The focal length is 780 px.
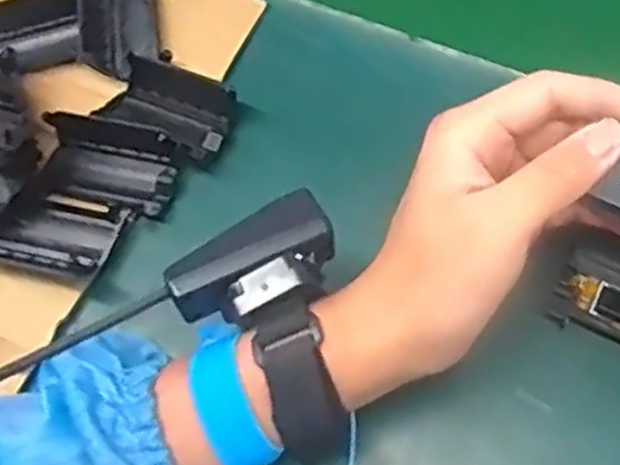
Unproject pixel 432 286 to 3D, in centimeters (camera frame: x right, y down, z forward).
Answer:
(4.8, 2.0, 30.3)

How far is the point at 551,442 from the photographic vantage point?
36.3 cm

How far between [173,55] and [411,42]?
0.457 ft

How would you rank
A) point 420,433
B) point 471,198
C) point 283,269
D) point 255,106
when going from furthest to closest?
point 255,106 → point 420,433 → point 283,269 → point 471,198

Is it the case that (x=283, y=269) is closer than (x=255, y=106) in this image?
Yes

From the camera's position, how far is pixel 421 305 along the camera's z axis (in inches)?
12.13

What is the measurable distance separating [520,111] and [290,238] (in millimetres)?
111

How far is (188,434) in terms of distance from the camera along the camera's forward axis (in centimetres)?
33.4

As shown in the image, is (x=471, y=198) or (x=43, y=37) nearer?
(x=471, y=198)

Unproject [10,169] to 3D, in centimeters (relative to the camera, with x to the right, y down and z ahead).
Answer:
(-14.6, -3.4, 43.5)

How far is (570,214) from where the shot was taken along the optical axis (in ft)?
1.160

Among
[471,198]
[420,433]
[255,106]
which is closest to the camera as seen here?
[471,198]

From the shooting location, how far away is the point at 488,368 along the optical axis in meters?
0.378

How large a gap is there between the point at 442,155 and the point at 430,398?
5.05 inches

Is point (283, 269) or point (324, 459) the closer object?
point (283, 269)

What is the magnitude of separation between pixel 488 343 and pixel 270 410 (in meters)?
0.112

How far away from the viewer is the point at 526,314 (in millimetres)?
378

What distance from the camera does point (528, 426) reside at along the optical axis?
14.45 inches

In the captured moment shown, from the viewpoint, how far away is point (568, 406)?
366mm

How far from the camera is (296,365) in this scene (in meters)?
0.327

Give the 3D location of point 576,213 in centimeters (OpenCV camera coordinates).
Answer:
(12.4, -0.8, 35.2)

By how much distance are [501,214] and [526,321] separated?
4.14 inches

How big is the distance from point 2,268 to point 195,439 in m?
0.172
